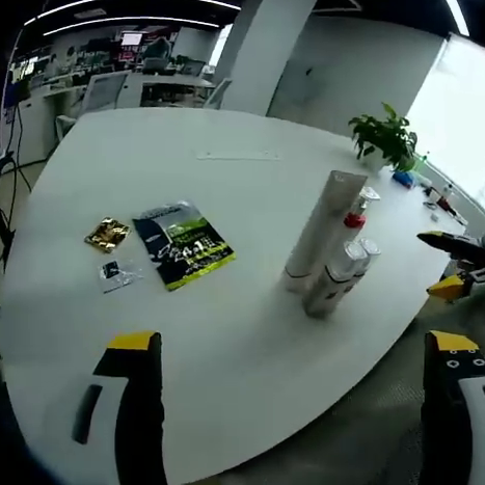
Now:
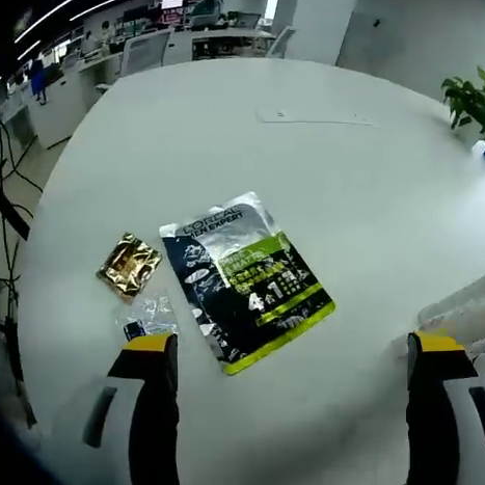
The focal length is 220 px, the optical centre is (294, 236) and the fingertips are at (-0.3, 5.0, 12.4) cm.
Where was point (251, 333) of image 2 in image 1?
[185, 267]
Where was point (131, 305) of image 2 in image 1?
[109, 255]
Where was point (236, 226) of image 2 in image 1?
[177, 215]
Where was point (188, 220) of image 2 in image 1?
[148, 211]
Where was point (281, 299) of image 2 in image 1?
[202, 250]
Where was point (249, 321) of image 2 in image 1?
[183, 261]
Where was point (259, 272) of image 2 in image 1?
[189, 236]
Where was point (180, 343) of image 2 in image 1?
[140, 274]
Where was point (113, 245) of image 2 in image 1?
[97, 223]
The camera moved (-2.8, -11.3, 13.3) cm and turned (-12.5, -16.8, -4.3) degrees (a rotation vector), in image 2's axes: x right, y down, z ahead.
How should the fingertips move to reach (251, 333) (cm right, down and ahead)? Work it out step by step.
In image 1: (185, 267)
Lens distortion: large, but it mostly cancels out here
Without the rotation = (185, 267) rotated by (12.5, 16.8, 4.3) degrees = (257, 213)
Disparity in y = 213 - 333 = -120 px
Pixels from centre = 213 - 236 = -23 px
Depth = (focal length * move down - pixels from centre * move ahead) / disparity = (220 * (-11.3) - (-23) * 13.3) / (-120) = (-2486 - (-305.9)) / (-120) = -2180.1 / (-120) = 18.2 cm
Right of the camera ~ -3.8 cm
Down from the camera ~ 8.8 cm
From the fingertips = (right, down, depth) - fingertips = (-3.8, 8.8, 18.2) - (-0.3, 5.0, 12.4) = (-3.5, 3.8, 5.8) cm
Between the fingers? no
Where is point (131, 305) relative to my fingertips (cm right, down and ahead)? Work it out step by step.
In image 1: (109, 255)
Lens distortion: too large to triangulate
Depth by eye ~ 15.9 cm
Right of the camera ~ -15.4 cm
Down from the camera ~ 6.6 cm
From the fingertips = (right, down, depth) - fingertips = (-15.4, 6.6, 15.9) - (-0.3, 5.0, 12.4) = (-15.1, 1.6, 3.5) cm
Between the fingers? no
